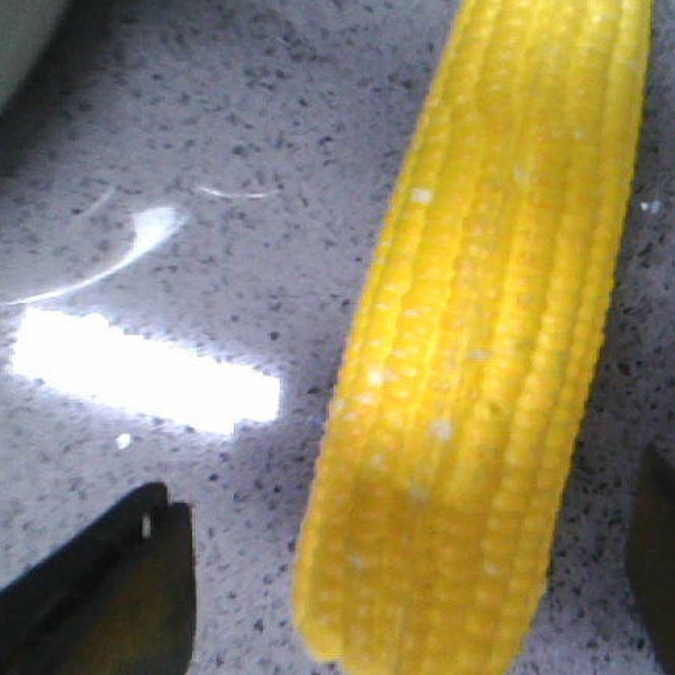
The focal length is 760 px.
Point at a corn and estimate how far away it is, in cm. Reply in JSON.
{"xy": [455, 408], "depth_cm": 13.7}
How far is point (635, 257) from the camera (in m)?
0.181
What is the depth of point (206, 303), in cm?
18.4
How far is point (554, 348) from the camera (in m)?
0.141
